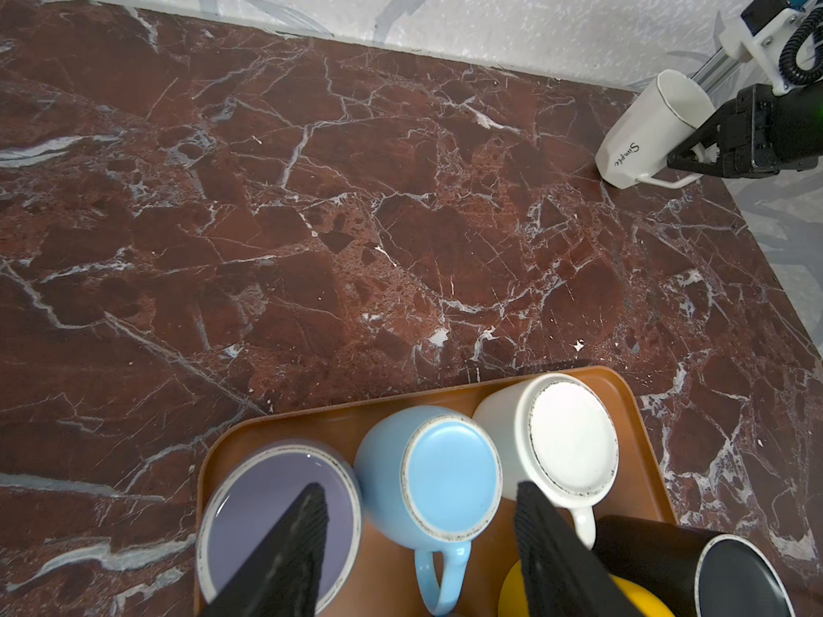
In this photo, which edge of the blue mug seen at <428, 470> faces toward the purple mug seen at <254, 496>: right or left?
Left.
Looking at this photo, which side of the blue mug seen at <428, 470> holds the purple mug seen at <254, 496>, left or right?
Left.
